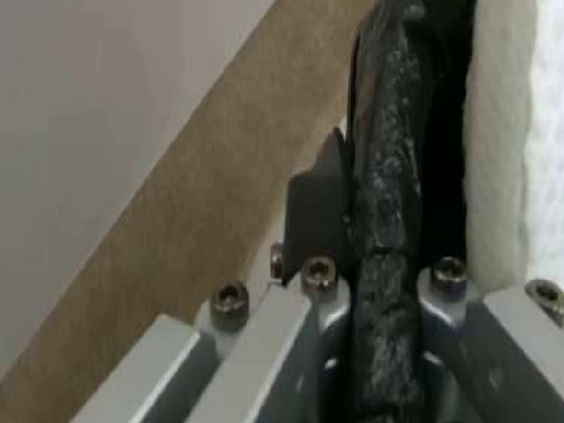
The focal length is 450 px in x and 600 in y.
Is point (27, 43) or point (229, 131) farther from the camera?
point (229, 131)

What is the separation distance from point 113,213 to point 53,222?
0.082m

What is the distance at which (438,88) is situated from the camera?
12.3 cm

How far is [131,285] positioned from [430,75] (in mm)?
458

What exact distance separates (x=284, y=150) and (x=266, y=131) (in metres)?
0.032

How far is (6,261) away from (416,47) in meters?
0.428

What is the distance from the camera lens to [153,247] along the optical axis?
536 mm

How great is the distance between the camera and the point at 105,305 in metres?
0.509

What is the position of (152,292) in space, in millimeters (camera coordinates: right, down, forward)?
(-144, 67, 521)

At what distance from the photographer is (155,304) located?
51.8 cm

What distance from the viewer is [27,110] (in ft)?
1.250

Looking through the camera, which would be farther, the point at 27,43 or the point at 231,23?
the point at 231,23

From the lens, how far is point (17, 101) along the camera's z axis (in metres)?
0.370

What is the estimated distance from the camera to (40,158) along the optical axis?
41.5 centimetres

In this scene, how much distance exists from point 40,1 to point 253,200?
0.302 meters

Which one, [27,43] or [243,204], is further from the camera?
[243,204]

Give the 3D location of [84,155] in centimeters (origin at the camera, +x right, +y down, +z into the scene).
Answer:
(-19.4, -4.2, 45.7)

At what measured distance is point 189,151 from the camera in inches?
23.08

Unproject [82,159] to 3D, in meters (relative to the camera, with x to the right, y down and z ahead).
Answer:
(-0.196, -0.039, 0.458)

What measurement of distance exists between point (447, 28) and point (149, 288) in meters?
0.455

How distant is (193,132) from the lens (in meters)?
0.594
